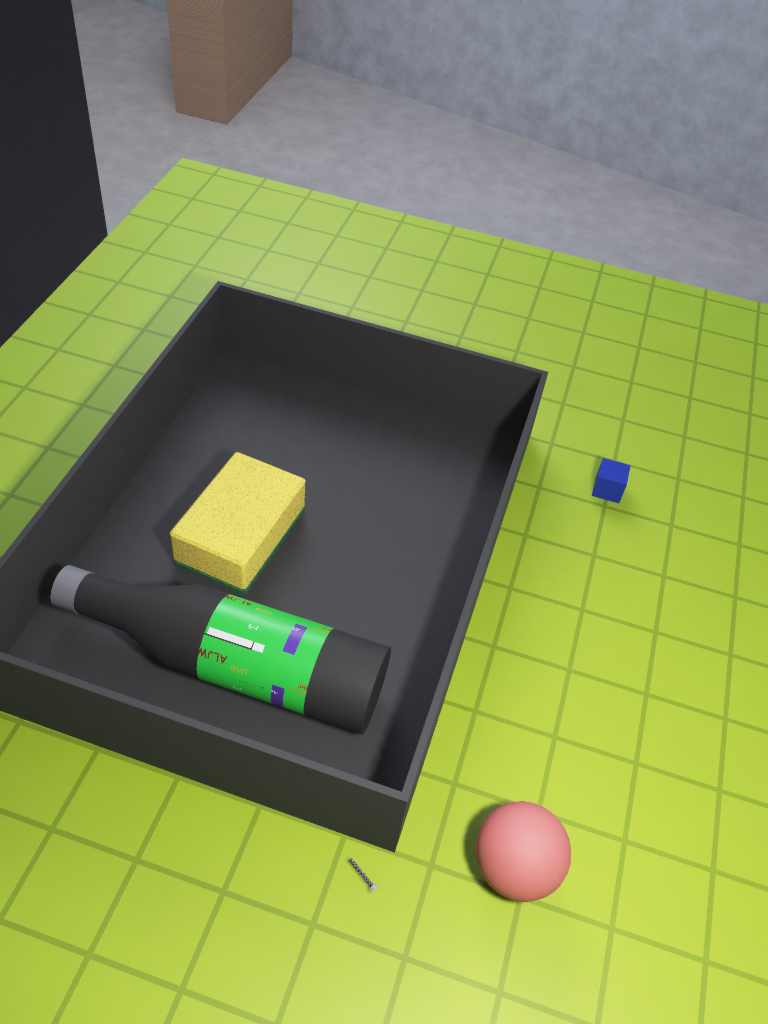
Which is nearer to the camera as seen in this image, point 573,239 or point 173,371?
point 173,371

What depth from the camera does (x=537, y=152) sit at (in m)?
2.979

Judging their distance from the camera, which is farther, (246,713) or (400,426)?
(400,426)

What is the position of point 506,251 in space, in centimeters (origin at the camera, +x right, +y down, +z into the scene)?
(13.4, -28.6, 103.0)

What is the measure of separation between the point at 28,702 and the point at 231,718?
12.9cm

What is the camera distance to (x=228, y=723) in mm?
629

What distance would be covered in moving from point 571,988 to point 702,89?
106.69 inches

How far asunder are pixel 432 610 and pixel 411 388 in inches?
9.03

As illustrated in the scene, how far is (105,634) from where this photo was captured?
66.6 centimetres

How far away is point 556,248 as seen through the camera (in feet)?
8.628

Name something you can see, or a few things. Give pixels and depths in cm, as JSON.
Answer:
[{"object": "cube", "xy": [611, 480], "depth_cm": 78.0}, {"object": "bottle", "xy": [239, 645], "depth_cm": 60.4}]

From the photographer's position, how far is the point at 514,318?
37.50 inches

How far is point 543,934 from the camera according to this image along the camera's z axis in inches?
22.04

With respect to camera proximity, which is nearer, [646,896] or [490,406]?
[646,896]

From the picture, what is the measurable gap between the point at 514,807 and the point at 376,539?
0.255 m

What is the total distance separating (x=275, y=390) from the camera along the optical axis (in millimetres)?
847

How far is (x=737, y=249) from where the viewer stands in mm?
2706

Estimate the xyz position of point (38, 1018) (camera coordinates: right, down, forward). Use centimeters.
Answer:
(-18.7, 27.4, 50.9)
